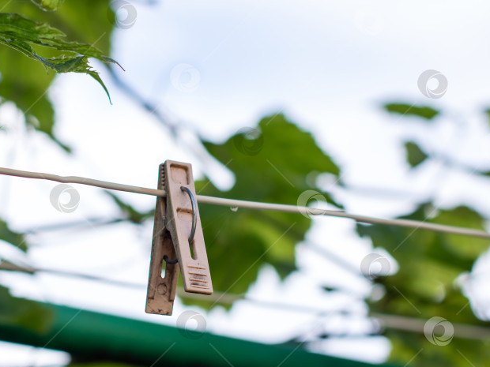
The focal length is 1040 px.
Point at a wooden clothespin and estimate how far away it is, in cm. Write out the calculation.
Pixel: (176, 241)
Edges: (170, 313), (178, 162)
Size in the image = √((178 - 170)² + (313 - 162)²) = 151 px
Real size ≈ 7.1 cm
Distance from the camera = focal length · real size / size in the image = 1040 · 7.1 / 151 = 48.9 cm
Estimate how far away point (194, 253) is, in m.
0.47
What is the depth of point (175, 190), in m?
0.50
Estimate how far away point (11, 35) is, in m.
0.47
